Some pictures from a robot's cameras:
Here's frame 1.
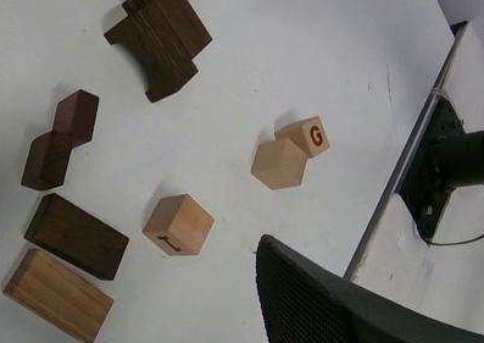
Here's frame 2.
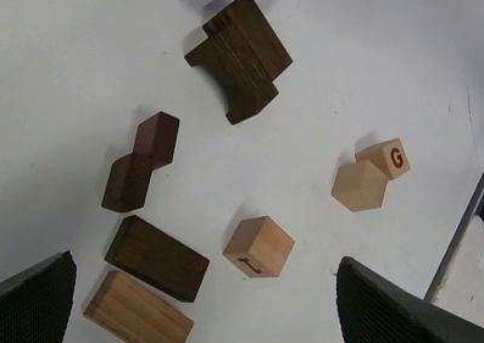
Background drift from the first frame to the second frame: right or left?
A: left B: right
B
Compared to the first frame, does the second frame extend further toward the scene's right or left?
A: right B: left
B
